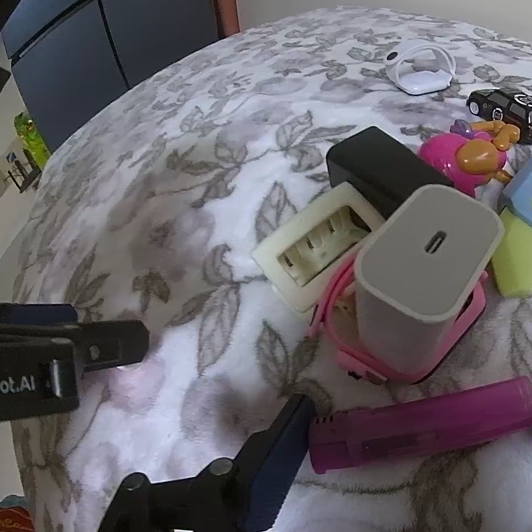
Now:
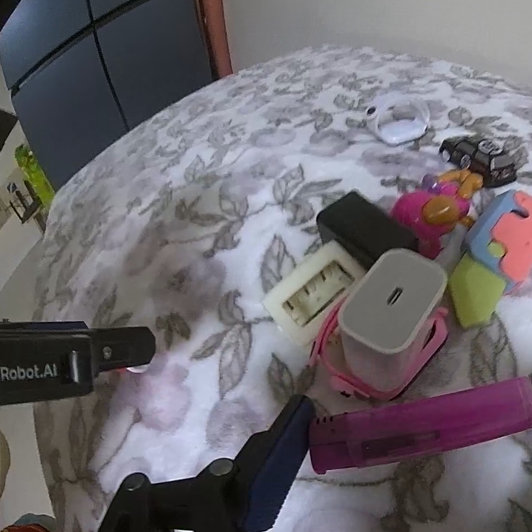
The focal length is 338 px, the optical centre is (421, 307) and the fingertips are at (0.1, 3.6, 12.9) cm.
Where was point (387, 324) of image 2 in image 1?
[425, 280]
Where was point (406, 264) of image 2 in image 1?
[450, 202]
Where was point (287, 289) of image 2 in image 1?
[286, 239]
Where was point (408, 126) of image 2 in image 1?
[432, 77]
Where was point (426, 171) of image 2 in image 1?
[453, 121]
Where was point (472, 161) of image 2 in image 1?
[505, 114]
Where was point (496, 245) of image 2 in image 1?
out of view
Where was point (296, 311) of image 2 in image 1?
[295, 268]
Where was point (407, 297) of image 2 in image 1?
[451, 246]
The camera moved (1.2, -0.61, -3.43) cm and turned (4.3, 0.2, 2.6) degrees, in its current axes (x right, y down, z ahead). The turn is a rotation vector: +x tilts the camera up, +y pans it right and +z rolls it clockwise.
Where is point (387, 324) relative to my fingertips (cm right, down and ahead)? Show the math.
Same point in image 1: (425, 280)
Lens distortion: small
Corrected for the turn = (425, 280) rotated by (-4.3, -0.2, -2.6) degrees = (423, 305)
Shift in x = 423 - 387 = 36 px
Pixels from centre = 423 - 421 = 2 px
Depth = (focal length × move right - pixels from centre × move ahead) / shift = (338 × 1.2 - 2 × (-3.43)) / 36 = (405.6 - (-6.86)) / 36 = 412.46 / 36 = 11.5 cm
Right of the camera = (x - centre x) × depth / focal length = (387 - 421) × 11.5 / 338 = -1.2 cm
Down from the camera = (y - centre y) × depth / focal length = (324 - 307) × 11.5 / 338 = 0.6 cm
From the fingertips = (right, down, depth) - fingertips = (-1.2, 0.6, 11.5) - (0.1, 3.6, 12.9) = (-1.3, -3.0, -1.4) cm
If I closed now, would that point be between the fingertips? no
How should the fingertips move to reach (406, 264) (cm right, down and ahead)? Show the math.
Same point in image 1: (450, 202)
Lens distortion: small
Corrected for the turn = (450, 202) rotated by (-4.3, -0.2, -2.6) degrees = (444, 228)
Shift in x = 444 - 406 = 38 px
Pixels from centre = 444 - 421 = 23 px
Depth = (focal length × move right - pixels from centre × move ahead) / shift = (338 × 1.2 - 23 × (-3.43)) / 38 = (405.6 - (-78.89)) / 38 = 484.49 / 38 = 12.7 cm
Right of the camera = (x - centre x) × depth / focal length = (406 - 421) × 12.7 / 338 = -0.6 cm
Down from the camera = (y - centre y) × depth / focal length = (264 - 307) × 12.7 / 338 = -1.6 cm
From the fingertips = (right, down, depth) - fingertips = (-0.6, -1.6, 12.7) - (0.1, 3.6, 12.9) = (-0.7, -5.2, -0.2) cm
If I closed now, would that point be between the fingertips? no
